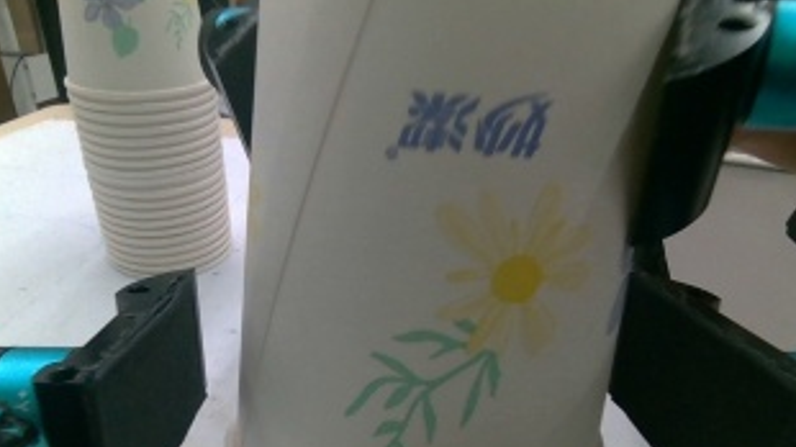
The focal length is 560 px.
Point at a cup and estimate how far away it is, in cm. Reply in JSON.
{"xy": [453, 132], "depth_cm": 5.5}
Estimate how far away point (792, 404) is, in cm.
6.7
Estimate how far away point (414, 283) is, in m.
0.061
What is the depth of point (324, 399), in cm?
7.0
